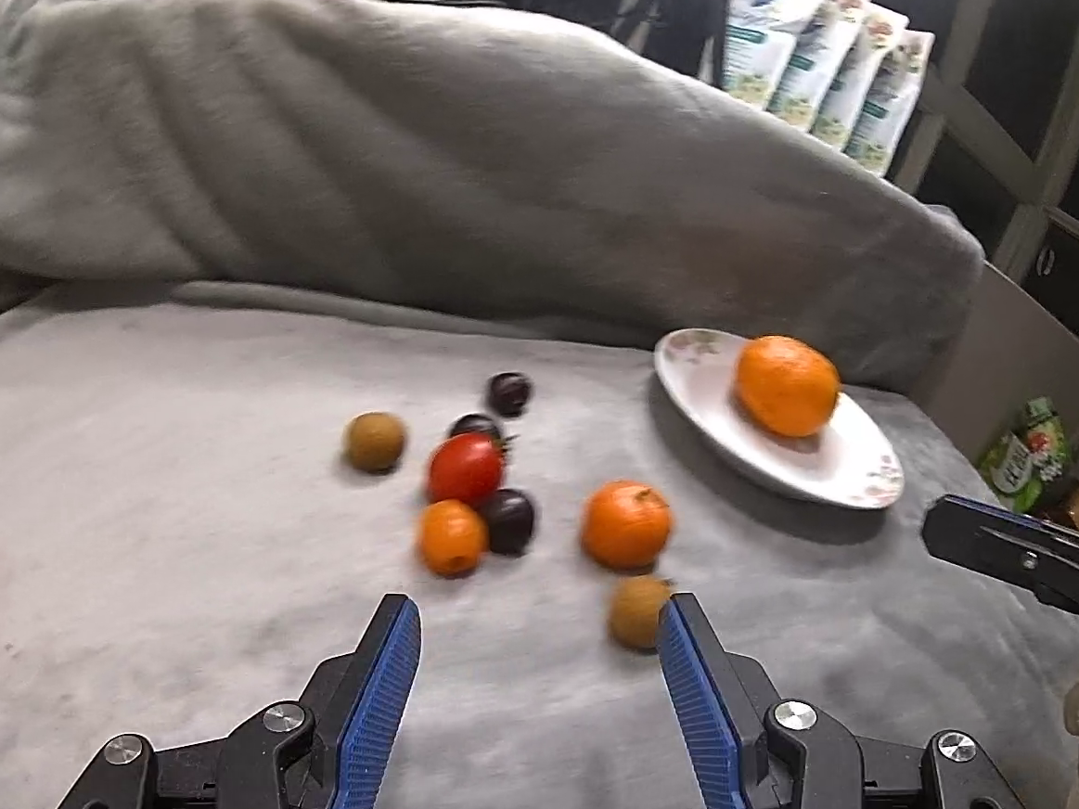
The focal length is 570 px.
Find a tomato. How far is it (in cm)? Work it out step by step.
Location: (466, 468)
Edge pixels: (429, 468), (503, 468)
Span in the image = 503 - 429 = 74 px
Actual span ≈ 3.0 cm
Distance from the camera = focal length * actual span / span in the image = 570 * 3.0 / 74 = 23.1 cm
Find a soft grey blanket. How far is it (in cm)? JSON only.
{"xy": [316, 134], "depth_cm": 25.1}
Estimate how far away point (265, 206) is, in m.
0.273
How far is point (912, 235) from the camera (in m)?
0.398
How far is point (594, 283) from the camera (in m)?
0.355
